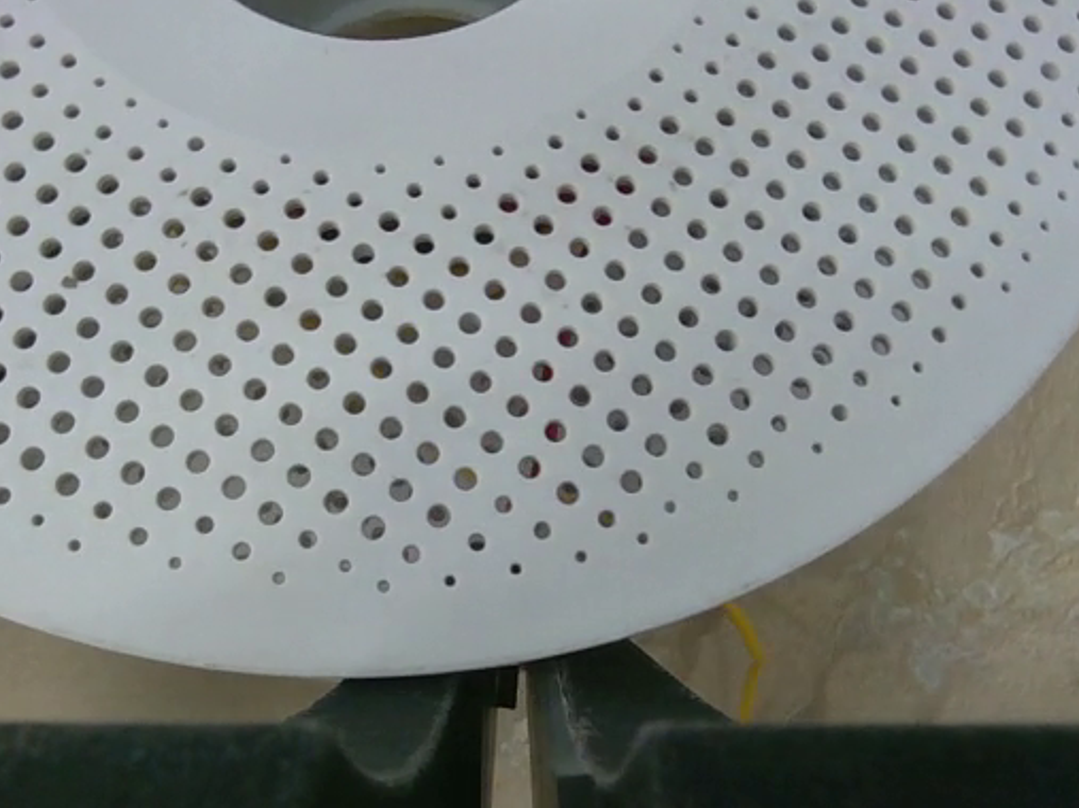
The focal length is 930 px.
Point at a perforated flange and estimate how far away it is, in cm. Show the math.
Position in the image: (311, 354)
Endpoints: (394, 41), (394, 670)
Apparent size = 670 − 41 = 629 px
Actual size ≈ 6.4 cm
Depth = focal length × actual size ÷ apparent size = 930 × 6.4 ÷ 629 = 9.5 cm
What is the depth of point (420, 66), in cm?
9.6
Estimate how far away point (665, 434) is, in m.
0.09
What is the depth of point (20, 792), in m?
0.03
